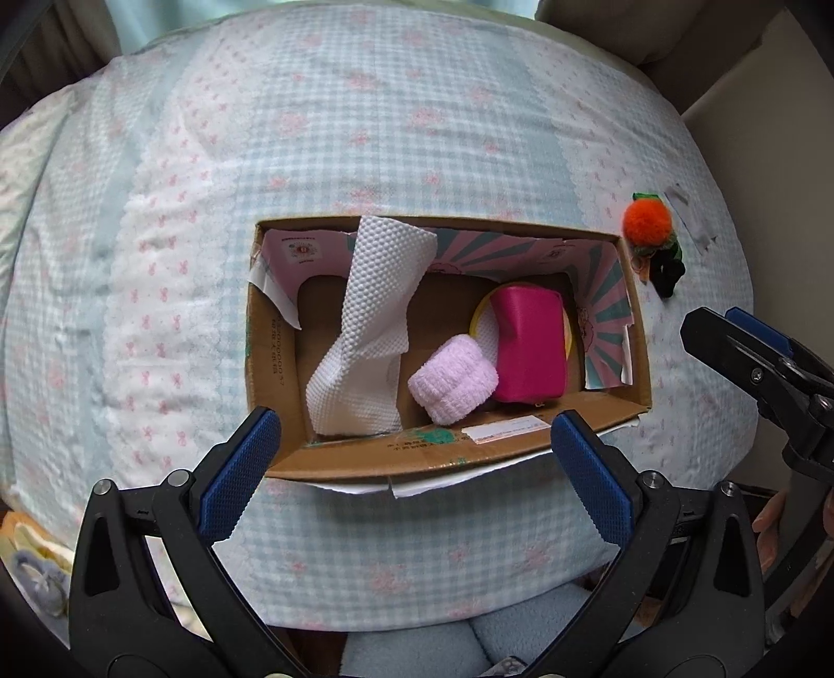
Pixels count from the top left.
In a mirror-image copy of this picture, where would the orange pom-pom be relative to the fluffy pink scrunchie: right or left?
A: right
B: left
B

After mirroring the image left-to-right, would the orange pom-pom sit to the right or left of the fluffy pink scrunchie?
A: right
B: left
B

